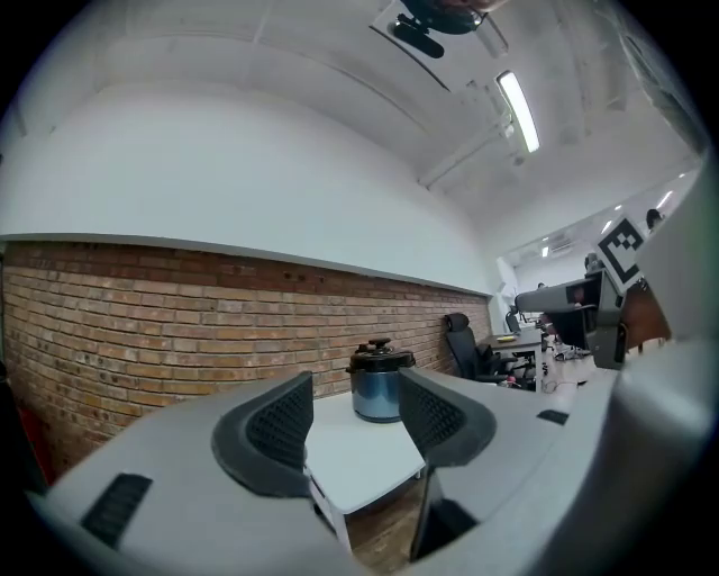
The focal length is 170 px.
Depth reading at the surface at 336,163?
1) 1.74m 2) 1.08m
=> 2)
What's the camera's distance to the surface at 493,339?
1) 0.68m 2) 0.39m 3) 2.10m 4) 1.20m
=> 3)
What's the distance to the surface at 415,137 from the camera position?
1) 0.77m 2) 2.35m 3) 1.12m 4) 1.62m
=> 4)
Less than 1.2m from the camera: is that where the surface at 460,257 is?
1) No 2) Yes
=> 1)
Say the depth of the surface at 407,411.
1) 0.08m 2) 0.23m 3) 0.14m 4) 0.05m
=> 1)
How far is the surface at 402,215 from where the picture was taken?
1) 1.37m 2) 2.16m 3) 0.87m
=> 1)
